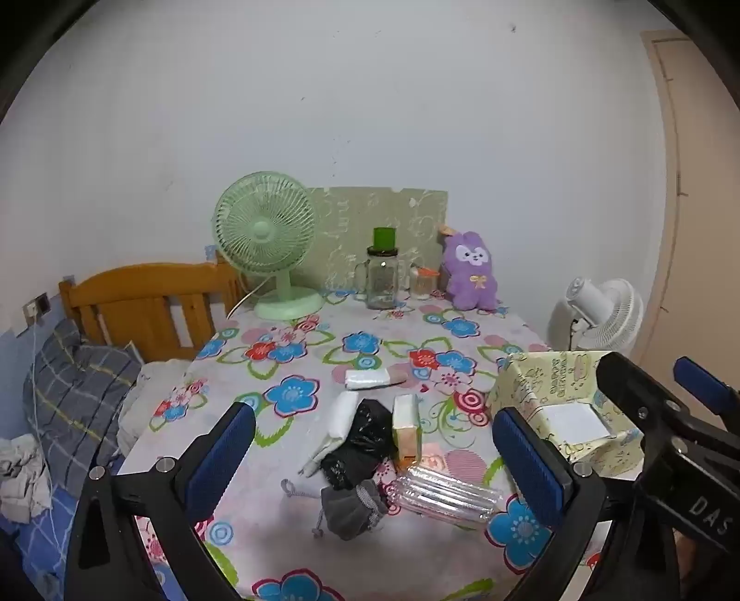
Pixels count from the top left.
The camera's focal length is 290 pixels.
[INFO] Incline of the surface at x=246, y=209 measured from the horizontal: 83°
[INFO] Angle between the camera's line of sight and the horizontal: 22°
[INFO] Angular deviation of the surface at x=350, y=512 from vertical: 68°
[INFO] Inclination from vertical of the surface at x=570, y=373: 8°
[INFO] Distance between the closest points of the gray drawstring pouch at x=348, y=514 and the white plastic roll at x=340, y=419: 1 inch
